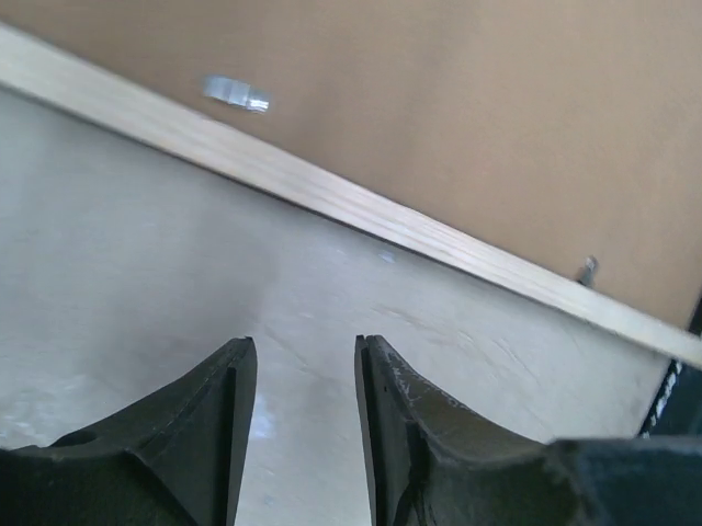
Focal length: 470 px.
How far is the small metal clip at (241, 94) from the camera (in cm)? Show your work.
Actual size ≈ 2.3 cm
Edges: (204, 83), (269, 103)
Size in the image = √((269 - 204)² + (103 - 83)²) = 68 px
Distance from the camera = focal length · actual size / size in the image = 470 · 2.3 / 68 = 15.9 cm
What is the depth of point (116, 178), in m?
0.16
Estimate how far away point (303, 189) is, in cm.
18.1
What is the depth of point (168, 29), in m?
0.15
